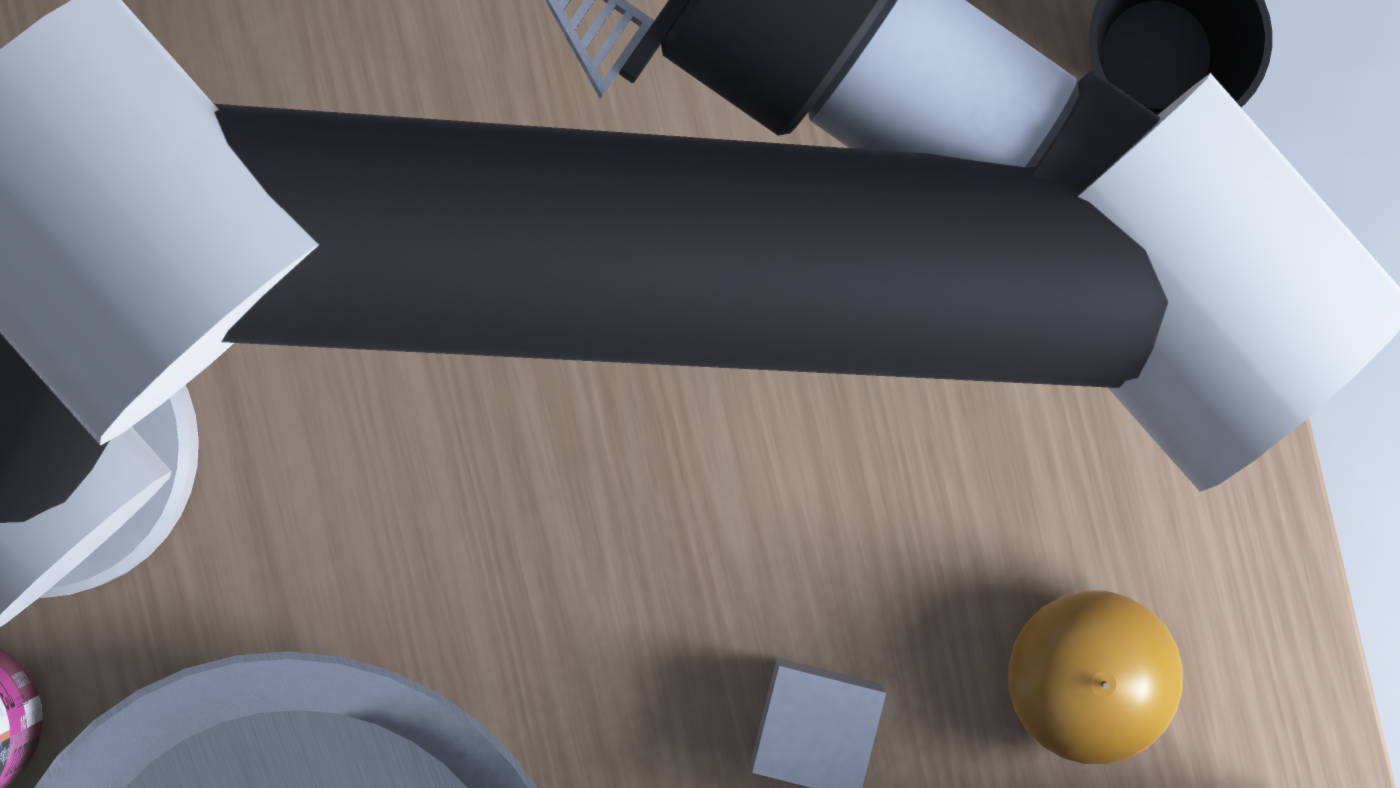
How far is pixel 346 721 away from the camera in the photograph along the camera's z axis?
158.7 centimetres

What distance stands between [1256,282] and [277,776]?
1.770ft

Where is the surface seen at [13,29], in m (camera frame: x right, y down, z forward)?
(-0.280, -0.149, 1.588)

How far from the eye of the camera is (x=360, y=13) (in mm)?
1588

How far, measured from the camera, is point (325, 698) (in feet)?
5.168

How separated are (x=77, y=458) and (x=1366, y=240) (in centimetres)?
112.7

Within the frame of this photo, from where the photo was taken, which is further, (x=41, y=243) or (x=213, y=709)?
(x=213, y=709)

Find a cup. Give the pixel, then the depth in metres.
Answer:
(1180, 46), 1.584 metres

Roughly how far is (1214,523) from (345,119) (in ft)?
1.794

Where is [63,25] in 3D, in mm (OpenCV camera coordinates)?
(-184, -106, 1122)

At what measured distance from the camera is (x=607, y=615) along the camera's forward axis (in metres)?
1.591

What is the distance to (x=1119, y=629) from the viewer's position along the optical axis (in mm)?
1533

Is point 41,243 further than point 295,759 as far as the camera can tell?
No

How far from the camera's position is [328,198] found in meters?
1.142

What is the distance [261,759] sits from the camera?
1.587 m

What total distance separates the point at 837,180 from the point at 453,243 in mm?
126

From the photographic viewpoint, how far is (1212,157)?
1227mm

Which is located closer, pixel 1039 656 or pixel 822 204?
pixel 822 204
